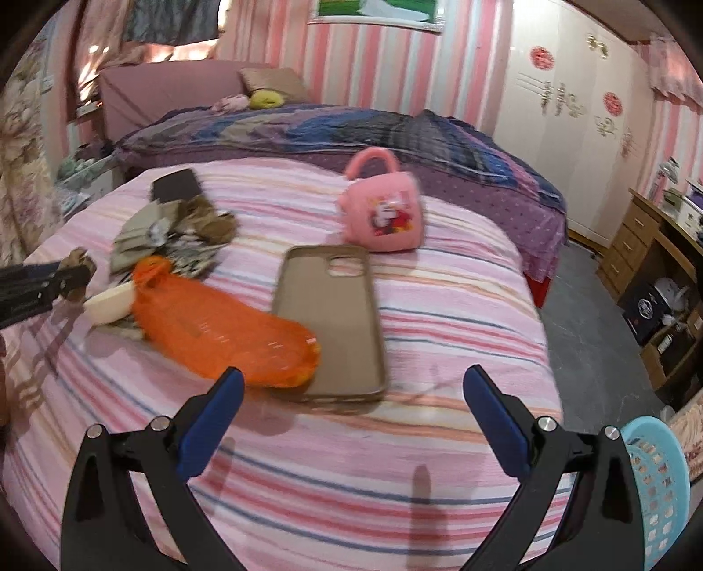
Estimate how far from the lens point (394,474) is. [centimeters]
Roughly 11.2 centimeters.
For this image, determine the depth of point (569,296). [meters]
Roughly 1.144 meters.
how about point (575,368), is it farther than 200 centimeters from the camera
No.
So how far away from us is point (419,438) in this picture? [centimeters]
12.9 centimeters.
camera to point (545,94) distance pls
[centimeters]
I'd estimate 123.5 centimeters.
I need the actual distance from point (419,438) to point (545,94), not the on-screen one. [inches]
Estimated: 93.3 inches.
